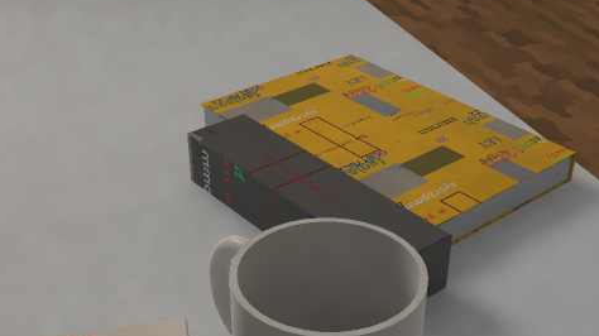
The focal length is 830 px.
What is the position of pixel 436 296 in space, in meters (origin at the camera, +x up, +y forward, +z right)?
(-0.071, 0.459, 0.076)

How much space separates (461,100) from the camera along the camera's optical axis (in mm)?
682

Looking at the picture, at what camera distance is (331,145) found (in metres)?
0.57

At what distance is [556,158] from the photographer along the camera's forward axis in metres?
0.55

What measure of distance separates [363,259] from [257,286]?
1.91 inches

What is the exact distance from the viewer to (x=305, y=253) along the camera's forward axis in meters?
0.37

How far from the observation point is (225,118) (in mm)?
603

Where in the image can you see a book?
(406,142)

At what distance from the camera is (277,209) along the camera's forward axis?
49.1cm

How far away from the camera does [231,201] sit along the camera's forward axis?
532 millimetres

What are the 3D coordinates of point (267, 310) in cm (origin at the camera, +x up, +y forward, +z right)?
(-6.4, 37.2, -1.5)

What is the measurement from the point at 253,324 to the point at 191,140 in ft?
0.85

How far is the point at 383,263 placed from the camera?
360 millimetres
